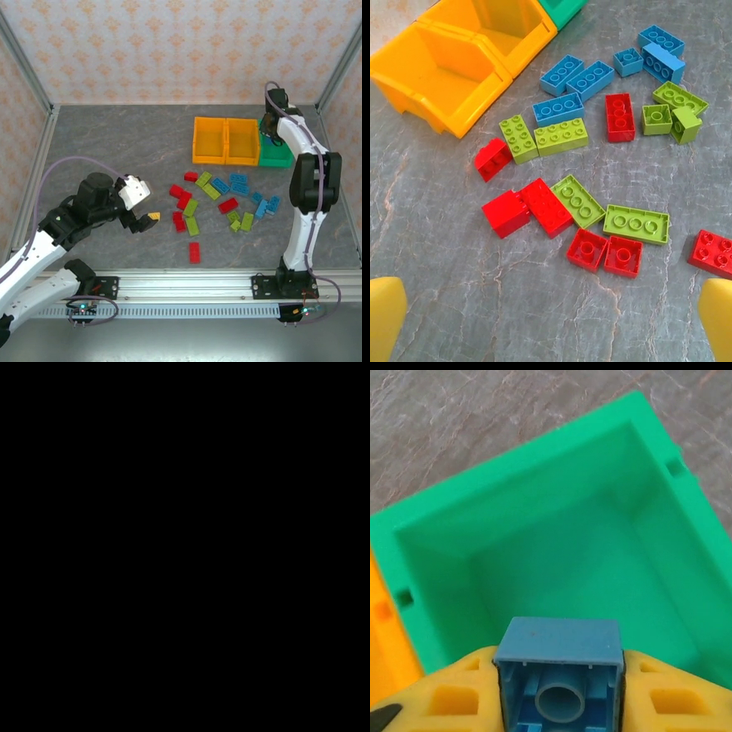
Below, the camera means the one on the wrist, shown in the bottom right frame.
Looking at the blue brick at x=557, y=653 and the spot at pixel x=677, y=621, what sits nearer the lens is the blue brick at x=557, y=653.
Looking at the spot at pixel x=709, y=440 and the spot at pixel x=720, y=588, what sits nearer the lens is the spot at pixel x=720, y=588.
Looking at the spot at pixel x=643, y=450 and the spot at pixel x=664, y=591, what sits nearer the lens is the spot at pixel x=643, y=450.
